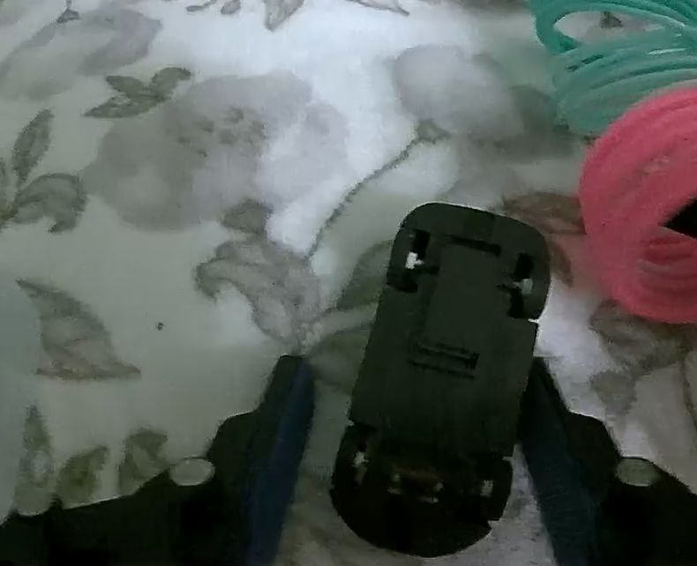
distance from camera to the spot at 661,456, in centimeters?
11.7 cm

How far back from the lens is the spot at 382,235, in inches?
5.6 in

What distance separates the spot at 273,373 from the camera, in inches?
4.5 in

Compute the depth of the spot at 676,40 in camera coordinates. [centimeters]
11.5 cm

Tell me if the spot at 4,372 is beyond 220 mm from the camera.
no

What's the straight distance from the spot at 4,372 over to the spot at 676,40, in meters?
0.202 m

